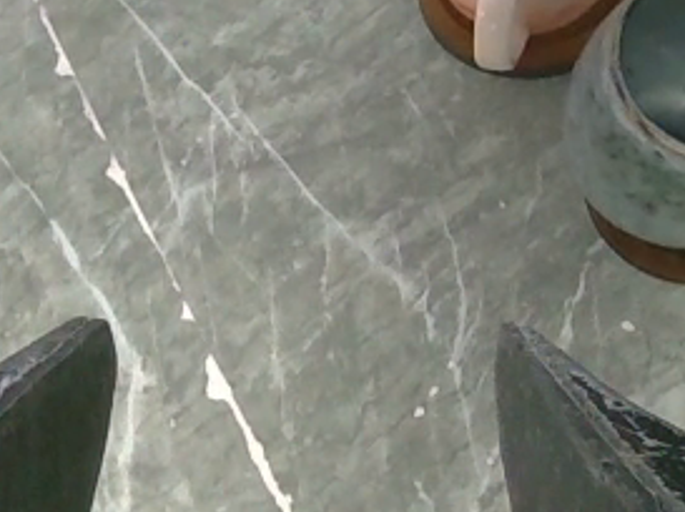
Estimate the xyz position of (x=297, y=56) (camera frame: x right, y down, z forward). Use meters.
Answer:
(-0.022, -0.098, 0.481)

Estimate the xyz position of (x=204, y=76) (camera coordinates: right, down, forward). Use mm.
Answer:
(-69, -90, 490)

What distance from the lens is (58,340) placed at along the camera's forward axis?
0.430ft

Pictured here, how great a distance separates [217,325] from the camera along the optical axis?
17.68 inches

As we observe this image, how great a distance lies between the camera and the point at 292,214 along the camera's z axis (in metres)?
0.457

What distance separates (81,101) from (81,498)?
1.302 feet

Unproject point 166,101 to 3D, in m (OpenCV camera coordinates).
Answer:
(-0.088, -0.078, 0.491)

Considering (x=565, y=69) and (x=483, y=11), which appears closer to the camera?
(x=483, y=11)

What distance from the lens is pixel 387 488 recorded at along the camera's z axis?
410mm

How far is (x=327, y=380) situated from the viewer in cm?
42.9

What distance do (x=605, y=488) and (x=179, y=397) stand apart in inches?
14.63

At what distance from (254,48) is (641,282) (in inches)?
8.58

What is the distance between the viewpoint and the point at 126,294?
1.522 feet

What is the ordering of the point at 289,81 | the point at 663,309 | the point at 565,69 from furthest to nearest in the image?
the point at 289,81 > the point at 565,69 > the point at 663,309

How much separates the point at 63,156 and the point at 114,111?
1.34 inches

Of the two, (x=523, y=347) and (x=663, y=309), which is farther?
(x=663, y=309)

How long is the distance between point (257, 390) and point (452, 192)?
12.4 cm

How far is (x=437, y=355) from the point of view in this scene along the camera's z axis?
1.383 ft

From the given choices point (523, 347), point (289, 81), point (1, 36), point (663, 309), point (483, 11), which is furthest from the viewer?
point (1, 36)

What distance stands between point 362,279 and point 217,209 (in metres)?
0.081

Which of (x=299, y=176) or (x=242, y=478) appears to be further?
(x=299, y=176)

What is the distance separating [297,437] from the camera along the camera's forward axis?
1.395 ft

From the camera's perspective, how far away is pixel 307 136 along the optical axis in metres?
0.467
